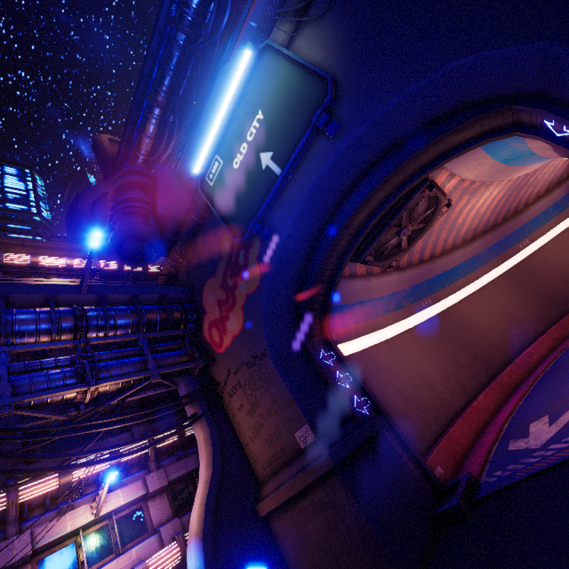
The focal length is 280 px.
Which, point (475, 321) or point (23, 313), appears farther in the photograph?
point (475, 321)

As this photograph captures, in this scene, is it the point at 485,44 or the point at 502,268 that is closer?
the point at 485,44

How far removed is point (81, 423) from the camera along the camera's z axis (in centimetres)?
1097

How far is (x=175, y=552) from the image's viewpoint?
1189 cm

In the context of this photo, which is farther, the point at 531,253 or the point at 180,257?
the point at 531,253

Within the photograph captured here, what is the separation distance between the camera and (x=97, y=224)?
29.6 metres

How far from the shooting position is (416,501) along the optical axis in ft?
36.0

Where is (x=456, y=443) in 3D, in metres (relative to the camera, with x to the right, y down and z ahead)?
(9.50, 8.76, 15.71)

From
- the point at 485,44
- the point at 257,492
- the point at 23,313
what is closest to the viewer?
the point at 485,44

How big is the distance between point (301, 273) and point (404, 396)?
10251mm

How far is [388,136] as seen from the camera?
1123 centimetres

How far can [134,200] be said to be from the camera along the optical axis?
663 inches

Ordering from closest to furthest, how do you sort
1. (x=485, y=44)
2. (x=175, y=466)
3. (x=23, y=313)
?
(x=485, y=44) < (x=23, y=313) < (x=175, y=466)

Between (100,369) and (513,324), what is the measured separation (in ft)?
107

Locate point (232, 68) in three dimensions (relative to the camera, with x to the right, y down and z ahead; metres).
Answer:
(-3.27, -13.60, 17.88)

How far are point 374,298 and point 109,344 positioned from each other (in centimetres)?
1816

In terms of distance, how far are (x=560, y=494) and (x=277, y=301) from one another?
11.2 meters

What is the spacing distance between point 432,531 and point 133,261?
59.5 ft

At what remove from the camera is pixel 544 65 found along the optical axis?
768 centimetres

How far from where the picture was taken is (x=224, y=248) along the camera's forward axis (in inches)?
612

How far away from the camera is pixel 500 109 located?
32.0ft

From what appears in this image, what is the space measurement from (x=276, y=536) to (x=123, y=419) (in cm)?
972

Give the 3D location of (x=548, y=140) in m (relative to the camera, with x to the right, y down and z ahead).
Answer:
(9.67, -5.28, 10.41)
